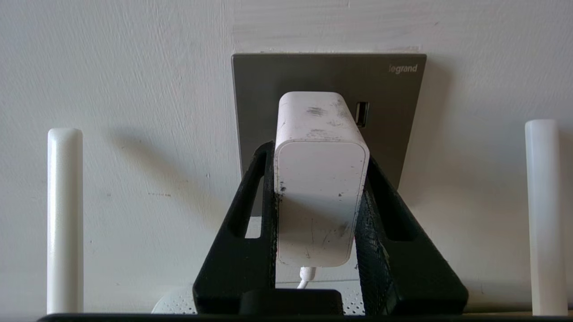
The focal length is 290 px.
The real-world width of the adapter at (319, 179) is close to 3 centimeters.
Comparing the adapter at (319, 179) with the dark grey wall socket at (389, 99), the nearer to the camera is the adapter.
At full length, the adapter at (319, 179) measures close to 7 centimeters.
